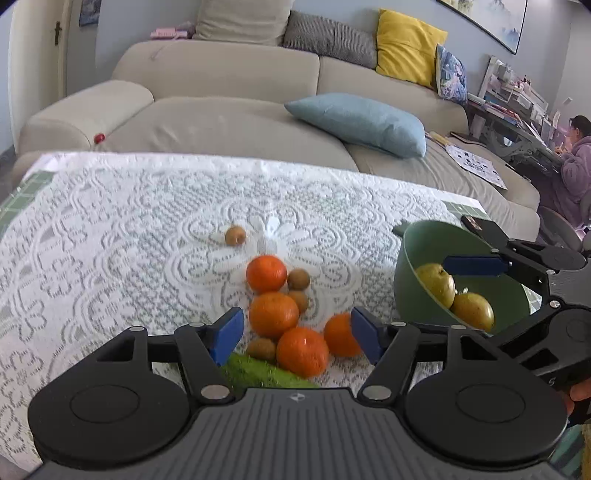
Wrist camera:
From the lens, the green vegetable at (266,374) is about 19.3 centimetres away.
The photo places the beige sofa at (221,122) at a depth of 70.3 centimetres.
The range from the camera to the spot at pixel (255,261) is 28.9 centimetres.
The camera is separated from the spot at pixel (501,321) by 28.5 centimetres.
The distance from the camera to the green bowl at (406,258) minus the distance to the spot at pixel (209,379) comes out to 20.1 centimetres.
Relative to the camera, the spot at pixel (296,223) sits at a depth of 41.7 centimetres.
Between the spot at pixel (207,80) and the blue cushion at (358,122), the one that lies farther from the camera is the spot at pixel (207,80).
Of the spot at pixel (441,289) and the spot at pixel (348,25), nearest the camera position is the spot at pixel (441,289).
